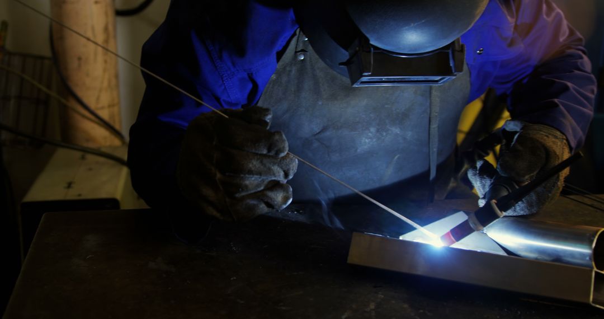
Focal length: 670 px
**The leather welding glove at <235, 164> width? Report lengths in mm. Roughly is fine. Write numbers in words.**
one hundred twenty-six millimetres

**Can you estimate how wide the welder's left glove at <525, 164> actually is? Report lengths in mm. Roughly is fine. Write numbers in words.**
one hundred thirty-eight millimetres

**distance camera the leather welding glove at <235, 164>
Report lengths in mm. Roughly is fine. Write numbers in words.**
six hundred ninety-three millimetres

